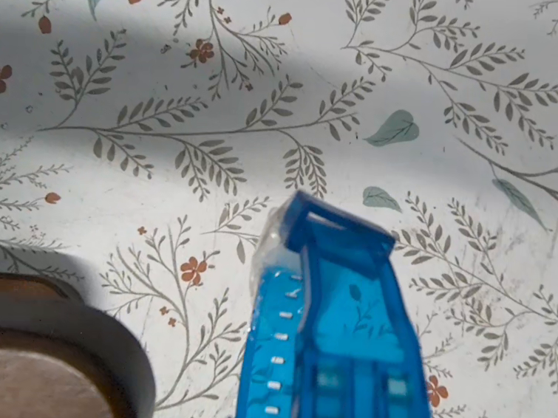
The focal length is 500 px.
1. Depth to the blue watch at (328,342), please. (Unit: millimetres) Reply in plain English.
Measured from the camera, the blue watch at (328,342) is 83 millimetres away.
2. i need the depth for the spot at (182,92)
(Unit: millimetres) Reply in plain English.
Seen from the camera, the spot at (182,92) lies at a depth of 282 millimetres.
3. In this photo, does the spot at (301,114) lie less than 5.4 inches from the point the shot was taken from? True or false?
False
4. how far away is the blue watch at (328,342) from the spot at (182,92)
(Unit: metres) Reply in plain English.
Going straight from the spot at (182,92) to the blue watch at (328,342) covers 0.224 metres.
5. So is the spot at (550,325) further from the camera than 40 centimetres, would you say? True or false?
False
